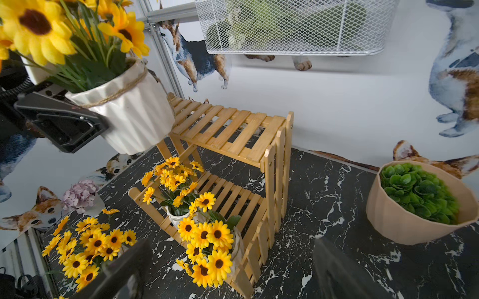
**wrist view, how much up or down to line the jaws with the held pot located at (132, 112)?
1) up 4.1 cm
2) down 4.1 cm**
1

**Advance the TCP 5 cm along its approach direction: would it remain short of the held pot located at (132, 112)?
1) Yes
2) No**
1

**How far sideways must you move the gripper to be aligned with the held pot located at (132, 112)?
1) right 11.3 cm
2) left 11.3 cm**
2

